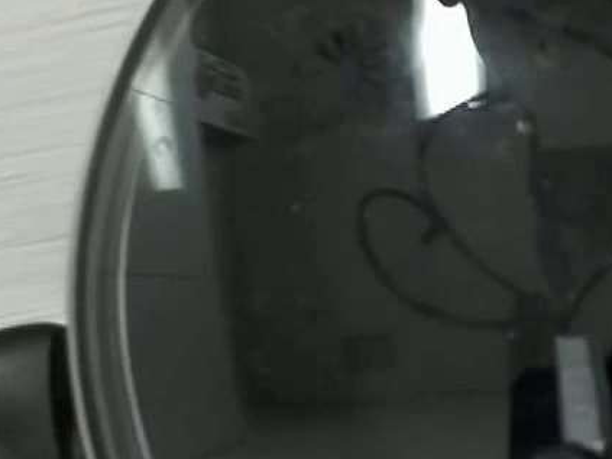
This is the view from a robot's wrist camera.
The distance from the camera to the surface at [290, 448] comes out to 21.7 cm.
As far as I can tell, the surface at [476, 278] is 20.0 cm from the camera.
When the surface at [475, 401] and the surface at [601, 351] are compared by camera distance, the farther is the surface at [475, 401].
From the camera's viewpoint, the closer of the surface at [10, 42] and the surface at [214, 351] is the surface at [214, 351].
